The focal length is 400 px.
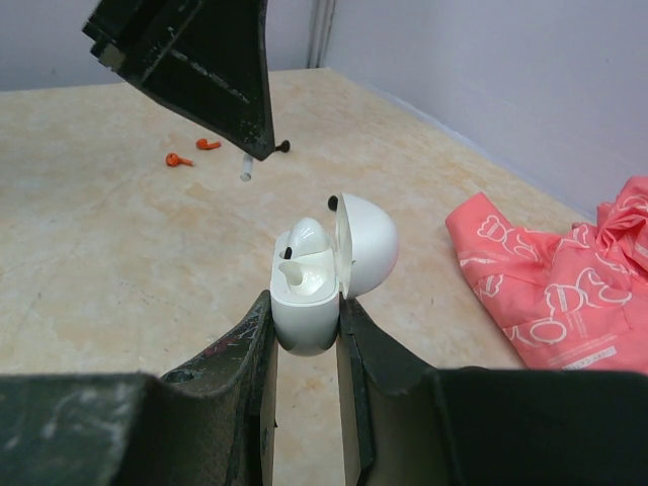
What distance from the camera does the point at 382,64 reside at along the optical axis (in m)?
0.789

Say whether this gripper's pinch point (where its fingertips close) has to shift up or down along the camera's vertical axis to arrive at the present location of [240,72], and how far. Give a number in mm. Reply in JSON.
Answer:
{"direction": "up", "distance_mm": 101}

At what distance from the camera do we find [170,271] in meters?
0.352

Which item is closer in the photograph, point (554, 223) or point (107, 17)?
point (107, 17)

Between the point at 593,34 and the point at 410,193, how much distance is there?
30.9 cm

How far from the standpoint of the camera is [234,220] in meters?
0.421

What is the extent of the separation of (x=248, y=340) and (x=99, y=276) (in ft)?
0.960

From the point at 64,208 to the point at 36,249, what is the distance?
0.202 feet

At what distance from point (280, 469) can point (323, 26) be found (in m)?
0.865

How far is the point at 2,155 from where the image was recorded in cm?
43.5

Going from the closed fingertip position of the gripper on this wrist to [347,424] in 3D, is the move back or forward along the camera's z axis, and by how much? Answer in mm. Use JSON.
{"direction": "back", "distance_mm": 44}

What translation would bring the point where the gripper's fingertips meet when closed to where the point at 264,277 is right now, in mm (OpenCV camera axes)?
(-51, 9, 218)

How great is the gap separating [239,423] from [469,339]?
1.067 ft

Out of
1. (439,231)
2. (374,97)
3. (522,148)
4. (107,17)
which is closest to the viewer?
(107,17)

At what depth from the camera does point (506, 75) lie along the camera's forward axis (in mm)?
608

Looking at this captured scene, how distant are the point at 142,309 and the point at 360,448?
284 mm

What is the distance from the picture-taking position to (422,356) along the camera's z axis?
13.03 inches

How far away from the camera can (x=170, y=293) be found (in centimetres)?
33.4

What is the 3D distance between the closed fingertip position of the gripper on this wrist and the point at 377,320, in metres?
0.214

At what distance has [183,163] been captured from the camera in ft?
1.587

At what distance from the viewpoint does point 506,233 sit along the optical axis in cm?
41.5

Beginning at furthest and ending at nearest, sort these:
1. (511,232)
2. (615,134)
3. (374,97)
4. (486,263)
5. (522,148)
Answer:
(374,97) → (522,148) → (615,134) → (511,232) → (486,263)

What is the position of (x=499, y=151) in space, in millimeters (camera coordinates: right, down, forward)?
(290, -157, 652)

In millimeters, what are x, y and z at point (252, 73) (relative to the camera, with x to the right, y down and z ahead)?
(-33, -81, 185)

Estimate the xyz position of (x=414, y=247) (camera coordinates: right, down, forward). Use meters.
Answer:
(0.100, 0.001, 0.440)

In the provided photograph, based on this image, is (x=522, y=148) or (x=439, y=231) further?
(x=522, y=148)
